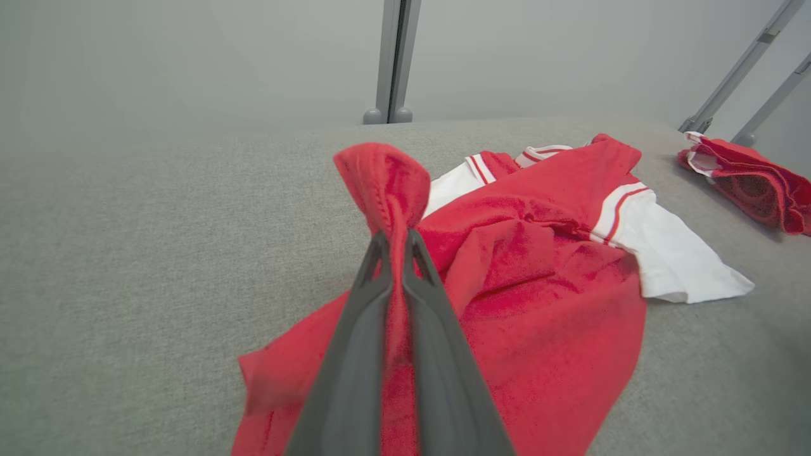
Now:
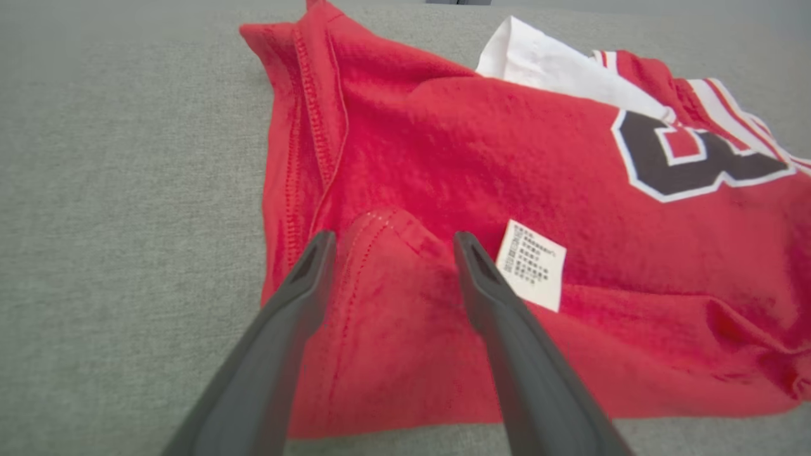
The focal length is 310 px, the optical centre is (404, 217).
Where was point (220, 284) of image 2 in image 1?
[219, 286]
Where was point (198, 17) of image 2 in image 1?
[197, 141]
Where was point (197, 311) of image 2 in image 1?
[204, 302]
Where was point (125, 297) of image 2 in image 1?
[154, 299]
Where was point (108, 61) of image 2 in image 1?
[134, 170]
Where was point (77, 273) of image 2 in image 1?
[119, 289]
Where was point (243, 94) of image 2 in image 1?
[232, 182]
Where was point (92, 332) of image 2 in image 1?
[130, 321]
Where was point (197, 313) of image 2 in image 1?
[204, 303]
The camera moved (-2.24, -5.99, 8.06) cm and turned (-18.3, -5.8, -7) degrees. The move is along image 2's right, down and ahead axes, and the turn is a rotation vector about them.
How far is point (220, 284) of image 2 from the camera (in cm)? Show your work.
Match in image 1: (219, 286)
Lens distortion: small
With the camera's turn undone = (219, 286) rotated by (18.3, 5.8, 7) degrees = (260, 165)
Parallax in y = 165 - 284 = -119 px
Pixels from centre = 165 - 217 = -52 px
Depth = (focal length * move down - pixels from centre * move ahead) / parallax = (310 * (-5.99) - (-52) * 8.06) / (-119) = (-1856.9 - (-419.12)) / (-119) = -1437.78 / (-119) = 12.1 cm
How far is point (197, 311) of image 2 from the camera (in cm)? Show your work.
Match in image 1: (204, 302)
Lens distortion: small
With the camera's turn undone = (204, 302) rotated by (18.3, 5.8, 7) degrees = (247, 178)
Parallax in y = 178 - 311 = -133 px
Pixels from centre = 178 - 217 = -39 px
Depth = (focal length * move down - pixels from centre * move ahead) / parallax = (310 * (-5.99) - (-39) * 8.06) / (-133) = (-1856.9 - (-314.34)) / (-133) = -1542.56 / (-133) = 11.6 cm
